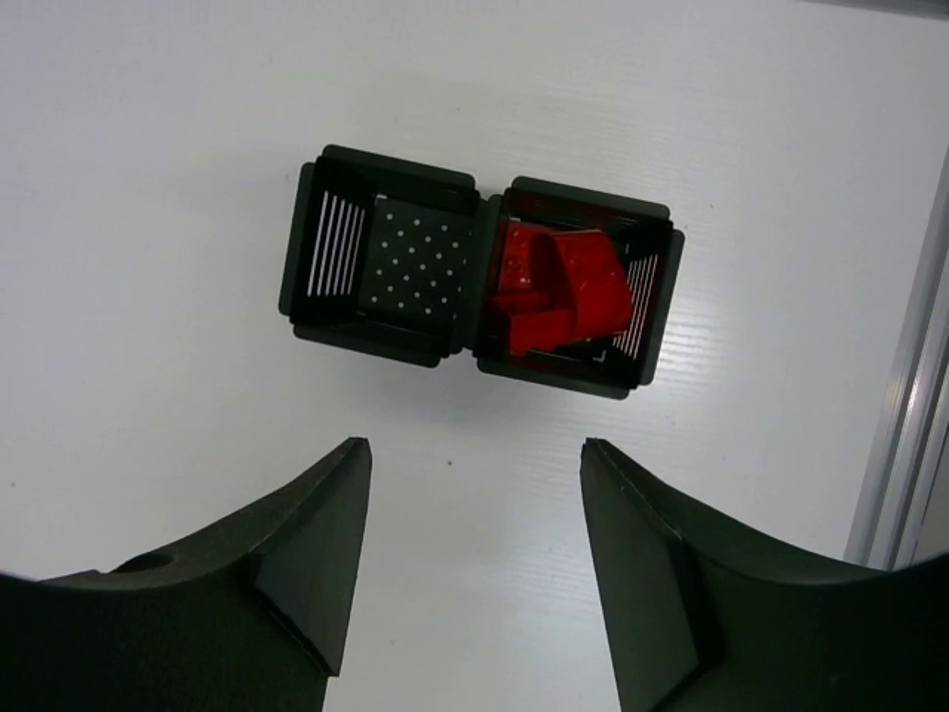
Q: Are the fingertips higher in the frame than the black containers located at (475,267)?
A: No.
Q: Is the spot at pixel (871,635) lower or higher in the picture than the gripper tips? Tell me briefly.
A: In the picture, the spot at pixel (871,635) appears lower than the gripper tips.
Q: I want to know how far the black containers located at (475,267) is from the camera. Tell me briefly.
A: It's 25.6 cm away.
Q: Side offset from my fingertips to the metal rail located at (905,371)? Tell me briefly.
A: Maybe 26.2 cm to the right.
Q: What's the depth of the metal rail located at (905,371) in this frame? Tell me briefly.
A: 35.4 cm or so.
